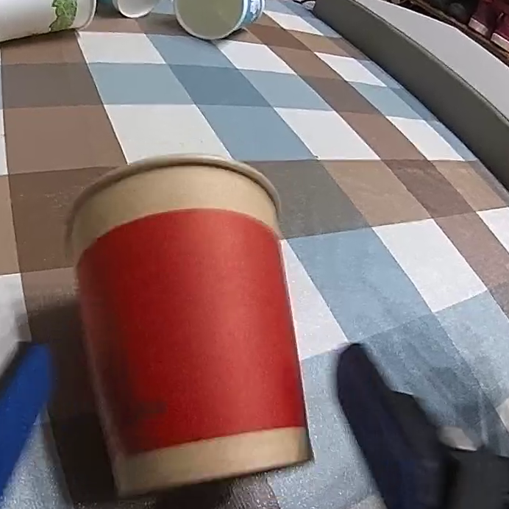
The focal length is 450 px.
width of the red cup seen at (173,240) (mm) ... 54
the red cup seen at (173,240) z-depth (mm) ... 108
